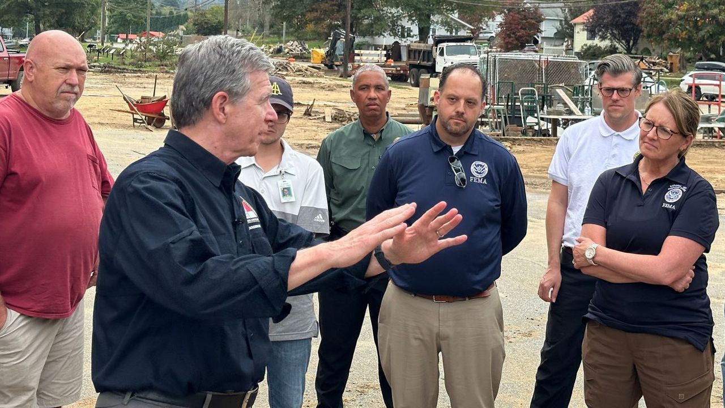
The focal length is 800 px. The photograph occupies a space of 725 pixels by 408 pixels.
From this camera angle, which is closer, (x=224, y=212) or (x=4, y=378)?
(x=224, y=212)

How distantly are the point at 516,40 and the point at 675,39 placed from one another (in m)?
20.1

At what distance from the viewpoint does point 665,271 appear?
11.7 ft

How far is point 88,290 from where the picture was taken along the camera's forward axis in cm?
757

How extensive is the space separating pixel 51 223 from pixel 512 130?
16.3 metres

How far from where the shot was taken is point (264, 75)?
245 cm

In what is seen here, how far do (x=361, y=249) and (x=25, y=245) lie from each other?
2.17 metres

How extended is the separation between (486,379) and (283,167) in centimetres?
153

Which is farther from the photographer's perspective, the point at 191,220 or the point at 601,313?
the point at 601,313

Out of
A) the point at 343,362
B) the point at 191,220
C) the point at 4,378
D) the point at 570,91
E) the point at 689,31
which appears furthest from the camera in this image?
the point at 689,31

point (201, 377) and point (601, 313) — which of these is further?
point (601, 313)

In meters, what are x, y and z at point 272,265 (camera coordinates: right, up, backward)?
(-0.25, -0.17, -2.17)

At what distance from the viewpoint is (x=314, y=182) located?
13.8 feet

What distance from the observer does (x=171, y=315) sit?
2311 mm

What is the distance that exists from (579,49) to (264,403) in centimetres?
7727

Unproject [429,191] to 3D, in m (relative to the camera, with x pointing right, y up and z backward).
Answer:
(0.35, 0.07, -4.12)

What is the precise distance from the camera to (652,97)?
3.95 metres

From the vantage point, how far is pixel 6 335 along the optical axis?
11.9ft

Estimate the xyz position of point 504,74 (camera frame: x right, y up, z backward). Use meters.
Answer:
(3.80, 3.45, -21.25)

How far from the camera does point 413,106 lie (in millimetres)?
28609

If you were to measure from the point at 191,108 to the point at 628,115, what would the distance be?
10.00 ft

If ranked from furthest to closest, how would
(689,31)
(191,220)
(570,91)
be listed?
(689,31) → (570,91) → (191,220)

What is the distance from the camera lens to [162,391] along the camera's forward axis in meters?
2.35
